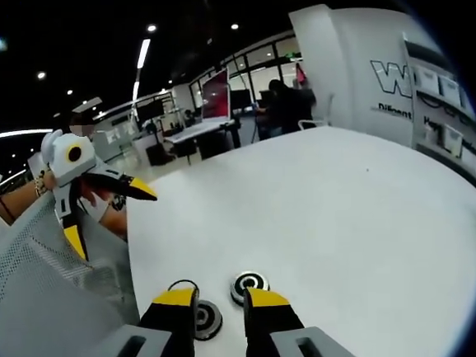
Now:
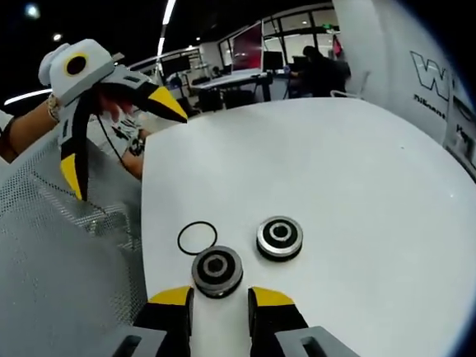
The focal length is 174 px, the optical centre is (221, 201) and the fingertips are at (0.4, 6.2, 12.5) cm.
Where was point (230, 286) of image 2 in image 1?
[212, 330]
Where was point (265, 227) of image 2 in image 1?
[236, 282]
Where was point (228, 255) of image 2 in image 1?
[208, 307]
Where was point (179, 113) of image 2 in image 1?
[156, 192]
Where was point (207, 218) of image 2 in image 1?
[189, 276]
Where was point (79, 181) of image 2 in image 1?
[83, 248]
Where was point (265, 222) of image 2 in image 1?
[237, 276]
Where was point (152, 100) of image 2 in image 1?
[132, 187]
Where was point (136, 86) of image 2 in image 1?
[117, 177]
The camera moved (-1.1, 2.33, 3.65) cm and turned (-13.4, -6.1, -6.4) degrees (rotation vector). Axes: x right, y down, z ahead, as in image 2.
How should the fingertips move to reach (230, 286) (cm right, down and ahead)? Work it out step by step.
In image 1: (212, 330)
Lens distortion: too large to triangulate
Depth ≈ 12.1 cm
Right of the camera ≈ 0.7 cm
Down from the camera ≈ 6.4 cm
From the fingertips = (right, down, depth) - fingertips = (0.7, 6.4, 12.1) - (0.4, 6.2, 12.5) = (0.3, 0.2, -0.4) cm
Between the fingers? yes
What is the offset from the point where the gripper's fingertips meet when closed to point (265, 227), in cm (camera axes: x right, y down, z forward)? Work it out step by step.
In image 1: (236, 282)
Lens distortion: small
Without the rotation = (236, 282) rotated by (13.4, 6.1, 6.4) degrees = (247, 239)
Shift in x = 247 - 265 = -18 px
Pixels from centre = 247 - 221 = 26 px
Depth = (focal length × move right - pixels from centre × move ahead) / shift = (174 × (-1.1) - 26 × 3.65) / (-18) = (-191.4 - 94.9) / (-18) = -286.3 / (-18) = 15.9 cm
Right of the camera ≈ 4.2 cm
Down from the camera ≈ 2.5 cm
From the fingertips = (right, down, depth) - fingertips = (4.2, 2.5, 15.9) - (0.4, 6.2, 12.5) = (3.8, -3.7, 3.4) cm
Between the fingers? no
